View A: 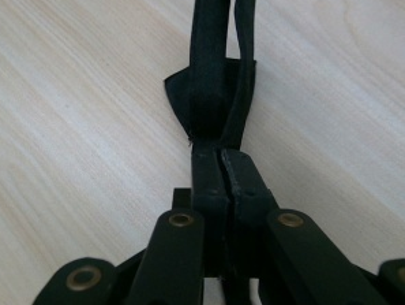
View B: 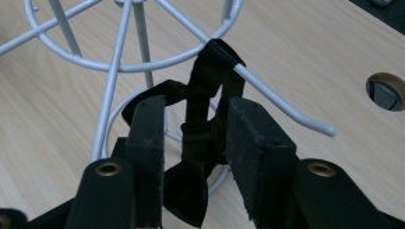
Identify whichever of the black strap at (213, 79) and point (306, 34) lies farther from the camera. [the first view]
point (306, 34)
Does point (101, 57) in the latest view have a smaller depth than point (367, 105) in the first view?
nope
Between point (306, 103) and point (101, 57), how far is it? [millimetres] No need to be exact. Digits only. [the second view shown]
243
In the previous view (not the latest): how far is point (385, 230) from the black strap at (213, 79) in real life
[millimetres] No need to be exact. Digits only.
104
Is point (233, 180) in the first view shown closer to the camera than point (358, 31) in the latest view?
yep
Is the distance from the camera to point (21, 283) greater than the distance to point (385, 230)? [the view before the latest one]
yep
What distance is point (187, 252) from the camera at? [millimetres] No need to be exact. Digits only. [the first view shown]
61
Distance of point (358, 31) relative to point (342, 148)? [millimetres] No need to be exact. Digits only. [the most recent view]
160
